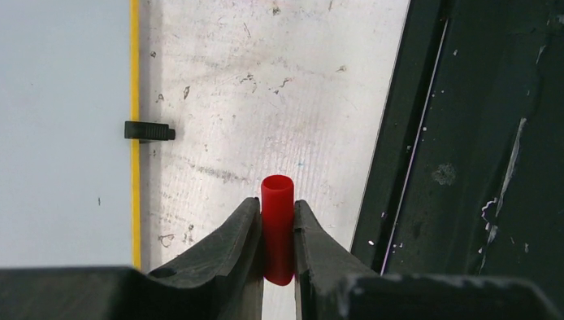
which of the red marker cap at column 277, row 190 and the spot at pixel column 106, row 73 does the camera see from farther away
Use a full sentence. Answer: Comparing how far the red marker cap at column 277, row 190 and the spot at pixel column 106, row 73 are from the camera, the farther is the spot at pixel column 106, row 73.
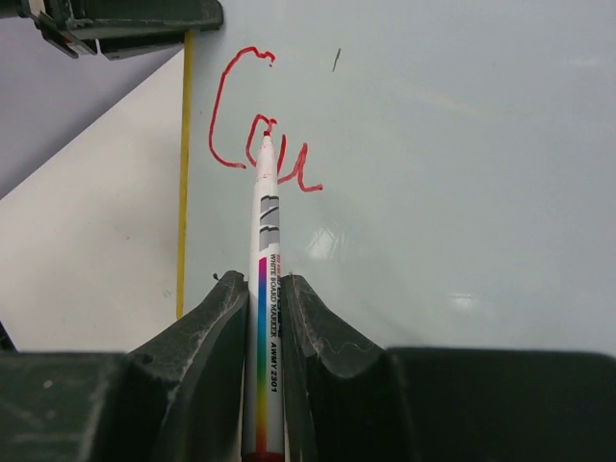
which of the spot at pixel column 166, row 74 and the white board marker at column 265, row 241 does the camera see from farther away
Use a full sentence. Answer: Comparing how far the spot at pixel column 166, row 74 and the white board marker at column 265, row 241 are from the camera, the farther is the spot at pixel column 166, row 74.
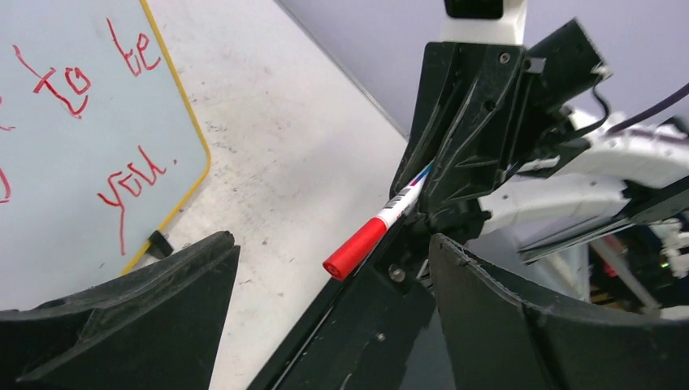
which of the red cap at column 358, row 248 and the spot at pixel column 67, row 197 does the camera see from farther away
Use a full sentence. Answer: Comparing how far the red cap at column 358, row 248 and the spot at pixel column 67, row 197 are from the camera, the farther is the spot at pixel column 67, row 197.
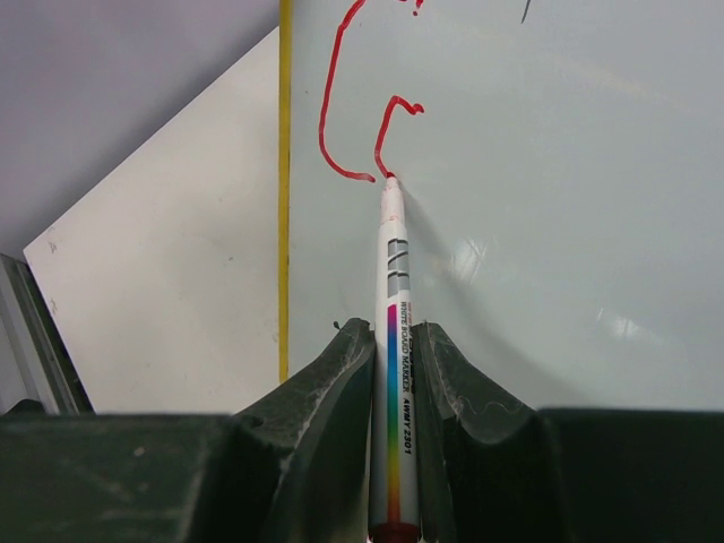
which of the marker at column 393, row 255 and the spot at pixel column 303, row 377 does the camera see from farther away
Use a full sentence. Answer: Comparing how far the marker at column 393, row 255 and the spot at pixel column 303, row 377 are from the camera, the farther is the marker at column 393, row 255.
